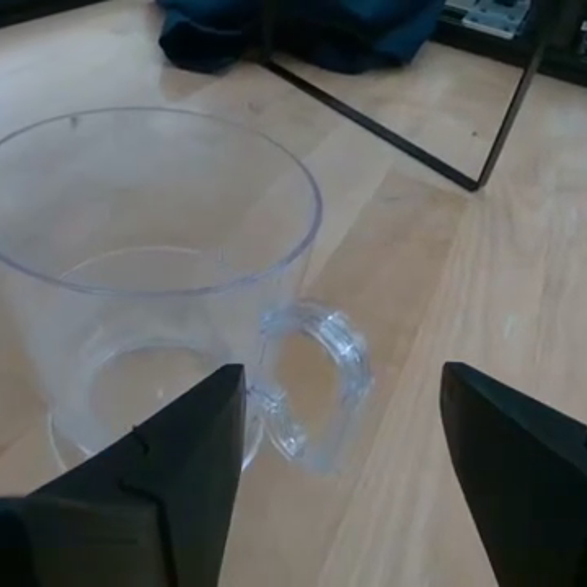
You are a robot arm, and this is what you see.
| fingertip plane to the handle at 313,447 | 41 millimeters |
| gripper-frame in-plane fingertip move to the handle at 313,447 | left 5 millimeters and down 43 millimeters |
